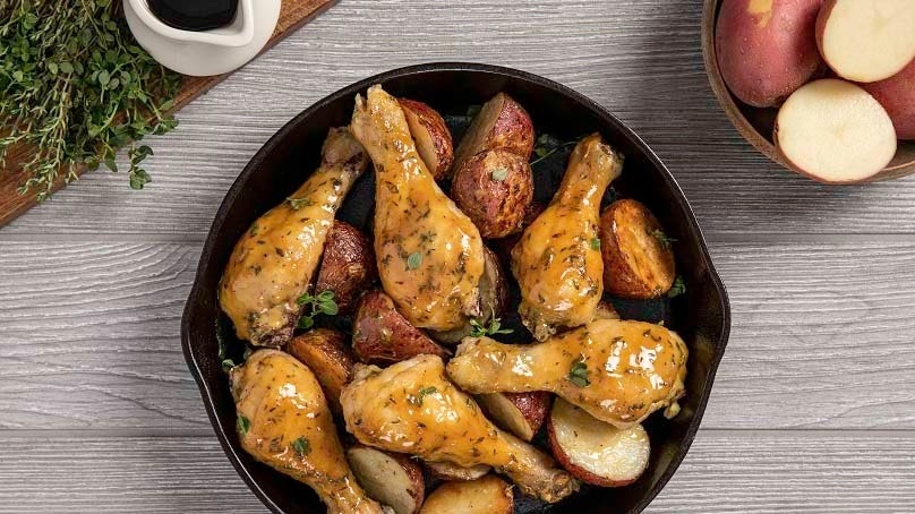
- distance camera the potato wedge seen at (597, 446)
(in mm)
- 760 mm
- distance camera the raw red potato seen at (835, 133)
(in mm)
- 754 mm
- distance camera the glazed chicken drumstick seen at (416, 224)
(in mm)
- 731 mm
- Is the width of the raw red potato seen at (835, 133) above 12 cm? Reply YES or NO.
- NO
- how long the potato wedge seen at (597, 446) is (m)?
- 0.056 m
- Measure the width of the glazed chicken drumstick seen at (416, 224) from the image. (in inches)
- 1.8 in
